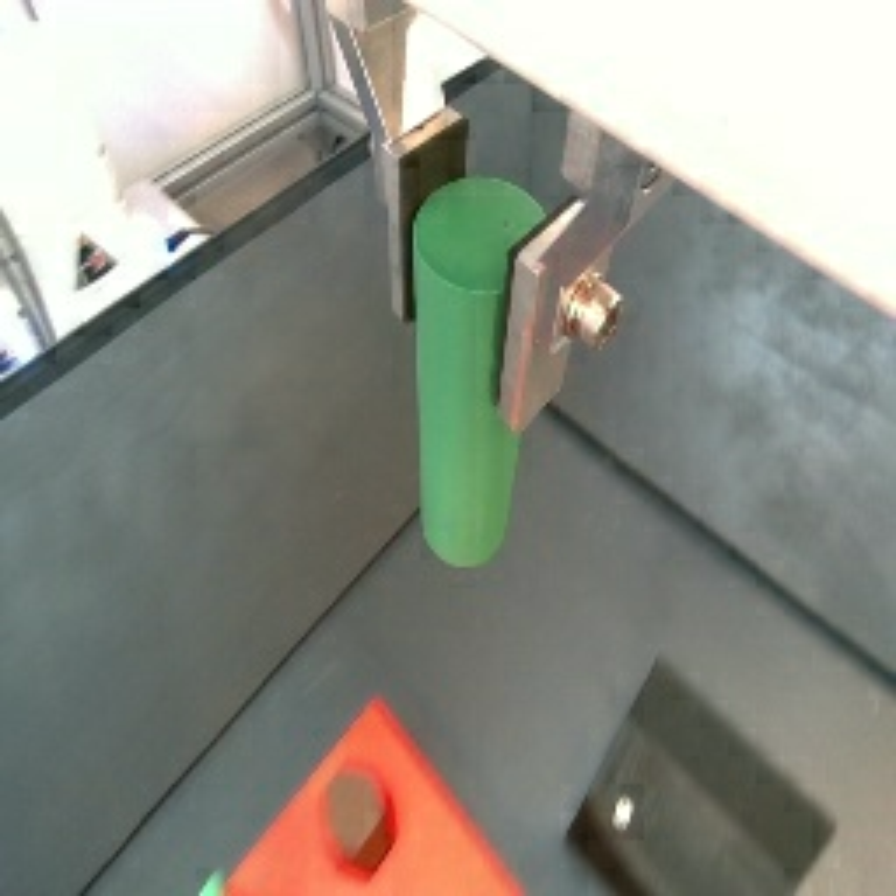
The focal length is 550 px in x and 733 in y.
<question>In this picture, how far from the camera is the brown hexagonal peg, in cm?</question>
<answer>27.2 centimeters</answer>
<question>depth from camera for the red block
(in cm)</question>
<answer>31.2 centimeters</answer>
